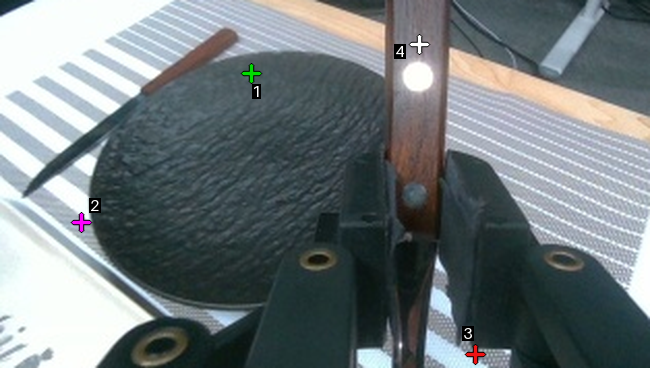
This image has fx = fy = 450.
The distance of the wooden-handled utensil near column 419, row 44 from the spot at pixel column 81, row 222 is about 272 mm.
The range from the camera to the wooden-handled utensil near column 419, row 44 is 85 mm.
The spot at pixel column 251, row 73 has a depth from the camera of 346 mm.
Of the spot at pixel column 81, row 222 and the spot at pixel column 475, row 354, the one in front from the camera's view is the spot at pixel column 475, row 354.
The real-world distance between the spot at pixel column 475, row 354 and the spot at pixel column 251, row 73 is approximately 248 mm.
